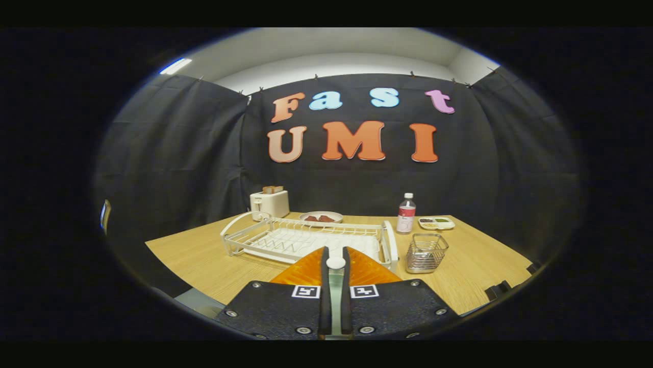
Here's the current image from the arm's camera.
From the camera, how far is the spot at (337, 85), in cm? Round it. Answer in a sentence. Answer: In camera coordinates, the spot at (337, 85) has a depth of 85 centimetres.
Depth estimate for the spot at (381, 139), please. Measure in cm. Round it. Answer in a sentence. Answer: The depth of the spot at (381, 139) is 83 centimetres.
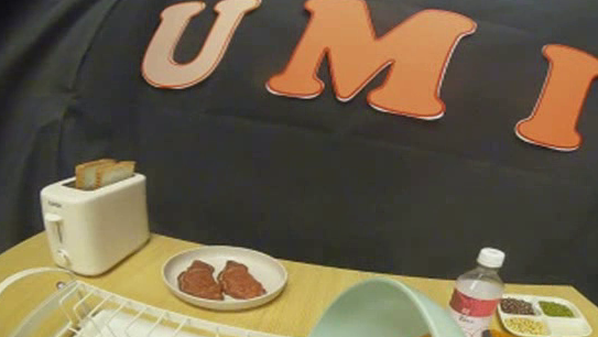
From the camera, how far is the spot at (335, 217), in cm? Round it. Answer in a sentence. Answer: In camera coordinates, the spot at (335, 217) has a depth of 71 centimetres.
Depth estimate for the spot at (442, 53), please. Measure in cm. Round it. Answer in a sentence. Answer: The depth of the spot at (442, 53) is 62 centimetres.
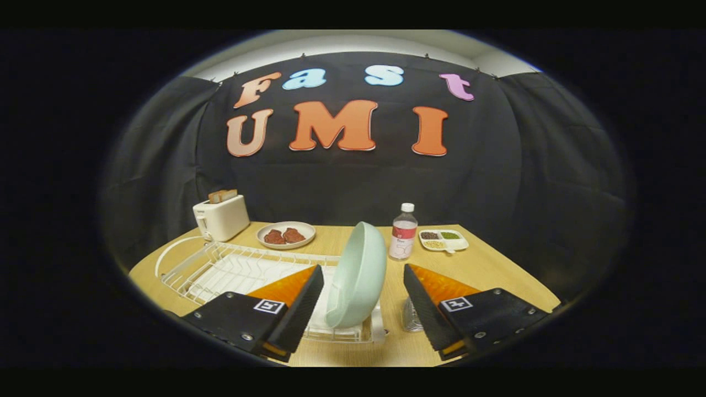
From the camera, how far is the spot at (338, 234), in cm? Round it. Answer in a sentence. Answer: In camera coordinates, the spot at (338, 234) has a depth of 63 centimetres.
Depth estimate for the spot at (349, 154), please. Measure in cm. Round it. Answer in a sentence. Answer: The depth of the spot at (349, 154) is 68 centimetres.
